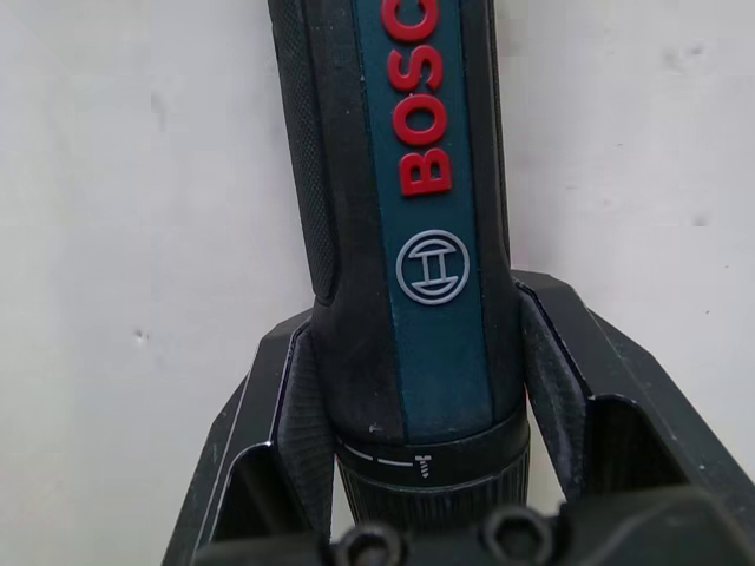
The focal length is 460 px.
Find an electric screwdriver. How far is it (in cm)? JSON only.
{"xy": [389, 81], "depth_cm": 6.6}
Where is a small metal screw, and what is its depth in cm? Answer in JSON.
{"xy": [512, 545], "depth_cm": 5.4}
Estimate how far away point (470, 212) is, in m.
0.07
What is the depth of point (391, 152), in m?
0.07
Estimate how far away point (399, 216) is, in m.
0.07
